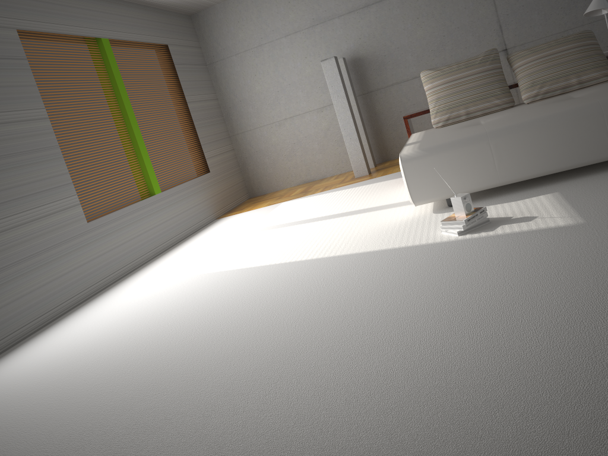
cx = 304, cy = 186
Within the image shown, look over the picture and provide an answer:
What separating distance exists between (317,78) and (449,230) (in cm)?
518

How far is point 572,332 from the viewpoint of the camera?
188 cm

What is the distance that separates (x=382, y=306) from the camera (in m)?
2.64

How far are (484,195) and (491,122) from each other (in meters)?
0.65

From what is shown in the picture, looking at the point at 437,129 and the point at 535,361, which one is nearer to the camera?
the point at 535,361

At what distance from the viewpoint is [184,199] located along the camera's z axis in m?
6.93

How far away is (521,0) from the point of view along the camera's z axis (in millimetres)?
7212

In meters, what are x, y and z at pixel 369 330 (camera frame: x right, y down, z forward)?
(0.30, 0.66, 2.41)

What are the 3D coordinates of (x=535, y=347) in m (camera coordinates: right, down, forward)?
(0.82, 0.57, 1.86)

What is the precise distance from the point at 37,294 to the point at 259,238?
2.03 meters

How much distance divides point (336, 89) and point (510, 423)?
19.7 feet

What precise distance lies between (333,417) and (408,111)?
21.5 feet

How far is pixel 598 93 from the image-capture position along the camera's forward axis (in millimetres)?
4070

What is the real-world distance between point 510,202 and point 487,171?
30 cm

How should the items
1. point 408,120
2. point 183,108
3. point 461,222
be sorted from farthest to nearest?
point 183,108
point 408,120
point 461,222

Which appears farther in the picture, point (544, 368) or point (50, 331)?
point (50, 331)

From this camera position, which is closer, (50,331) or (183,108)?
(50,331)

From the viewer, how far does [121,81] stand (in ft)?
20.6

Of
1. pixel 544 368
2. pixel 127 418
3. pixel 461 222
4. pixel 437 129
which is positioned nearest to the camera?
pixel 544 368

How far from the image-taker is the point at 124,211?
573 centimetres

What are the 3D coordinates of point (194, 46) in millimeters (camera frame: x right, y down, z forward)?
(-1744, -2228, 8354)

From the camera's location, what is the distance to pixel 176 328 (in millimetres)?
3281

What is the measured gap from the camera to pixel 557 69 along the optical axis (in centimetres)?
480
